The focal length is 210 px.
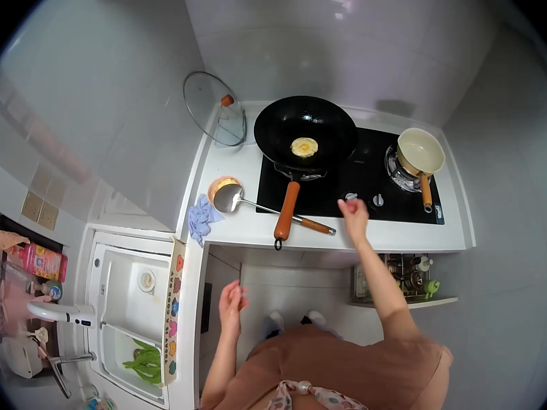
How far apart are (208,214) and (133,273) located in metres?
0.547

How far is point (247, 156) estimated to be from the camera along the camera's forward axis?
29.87 inches

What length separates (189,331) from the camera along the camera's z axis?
0.514 m

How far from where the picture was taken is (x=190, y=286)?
57.3 centimetres

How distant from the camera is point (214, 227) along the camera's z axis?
0.655 metres

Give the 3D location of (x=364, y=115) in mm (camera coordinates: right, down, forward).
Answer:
(370, -375, 750)

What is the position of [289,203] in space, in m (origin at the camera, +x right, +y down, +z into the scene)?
(0.038, -0.005, 0.492)

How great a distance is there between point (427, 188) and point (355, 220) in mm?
282

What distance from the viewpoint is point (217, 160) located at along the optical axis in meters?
0.768

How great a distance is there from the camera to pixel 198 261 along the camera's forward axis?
2.000 ft

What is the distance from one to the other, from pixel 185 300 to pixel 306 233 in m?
0.426

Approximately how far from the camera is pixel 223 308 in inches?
16.65

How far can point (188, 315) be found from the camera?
1.755 feet

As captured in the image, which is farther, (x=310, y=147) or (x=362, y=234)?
(x=310, y=147)

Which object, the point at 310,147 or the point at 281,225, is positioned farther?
the point at 310,147

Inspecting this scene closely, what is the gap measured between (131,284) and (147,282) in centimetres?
8.6

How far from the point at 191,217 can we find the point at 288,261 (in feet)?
2.496

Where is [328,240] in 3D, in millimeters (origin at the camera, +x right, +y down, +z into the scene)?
(166, 108, 619)

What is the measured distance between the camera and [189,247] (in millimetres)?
630

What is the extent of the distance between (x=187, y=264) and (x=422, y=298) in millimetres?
977
